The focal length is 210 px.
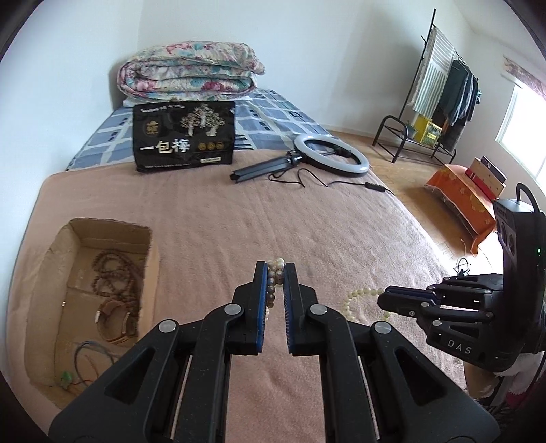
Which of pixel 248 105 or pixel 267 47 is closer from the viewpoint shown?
pixel 248 105

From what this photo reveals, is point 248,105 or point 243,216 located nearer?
point 243,216

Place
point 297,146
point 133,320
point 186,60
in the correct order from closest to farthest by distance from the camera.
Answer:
point 133,320, point 297,146, point 186,60

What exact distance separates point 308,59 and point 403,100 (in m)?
1.300

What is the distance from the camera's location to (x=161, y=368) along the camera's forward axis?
4.5cm

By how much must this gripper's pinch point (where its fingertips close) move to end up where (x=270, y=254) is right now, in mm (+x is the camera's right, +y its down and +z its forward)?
(-4, 27, 197)

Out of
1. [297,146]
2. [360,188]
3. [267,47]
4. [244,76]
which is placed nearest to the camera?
[360,188]

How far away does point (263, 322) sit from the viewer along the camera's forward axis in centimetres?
7.9

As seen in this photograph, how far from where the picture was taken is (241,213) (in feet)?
1.255

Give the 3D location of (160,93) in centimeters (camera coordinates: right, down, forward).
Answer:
(-54.5, -58.5, 78.1)

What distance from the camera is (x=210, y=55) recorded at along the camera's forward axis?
2.410 ft

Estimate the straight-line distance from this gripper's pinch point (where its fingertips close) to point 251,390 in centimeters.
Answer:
17.4

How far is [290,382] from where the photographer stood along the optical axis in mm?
191

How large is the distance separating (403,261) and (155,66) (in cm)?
117.2

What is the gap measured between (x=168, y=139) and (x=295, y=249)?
0.344 meters

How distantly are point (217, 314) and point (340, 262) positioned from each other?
30.2cm

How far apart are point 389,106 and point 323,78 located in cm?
91.5

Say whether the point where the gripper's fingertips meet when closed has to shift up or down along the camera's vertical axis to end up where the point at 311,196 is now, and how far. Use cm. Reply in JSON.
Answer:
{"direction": "up", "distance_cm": 7.6}

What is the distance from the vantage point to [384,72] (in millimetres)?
1511

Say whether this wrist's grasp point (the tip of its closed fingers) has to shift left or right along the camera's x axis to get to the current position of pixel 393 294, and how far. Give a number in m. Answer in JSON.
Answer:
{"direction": "right", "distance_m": 0.108}

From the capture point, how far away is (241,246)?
12.86 inches

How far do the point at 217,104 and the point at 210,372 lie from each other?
47.2cm

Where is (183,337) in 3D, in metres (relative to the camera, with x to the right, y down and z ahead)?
(-0.035, 0.047, 0.066)

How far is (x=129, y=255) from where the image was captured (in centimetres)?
25.8

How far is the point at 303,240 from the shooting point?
1.190 feet

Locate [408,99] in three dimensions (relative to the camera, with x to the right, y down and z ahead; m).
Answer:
(1.222, -1.047, 1.397)

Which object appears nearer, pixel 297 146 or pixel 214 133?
pixel 214 133
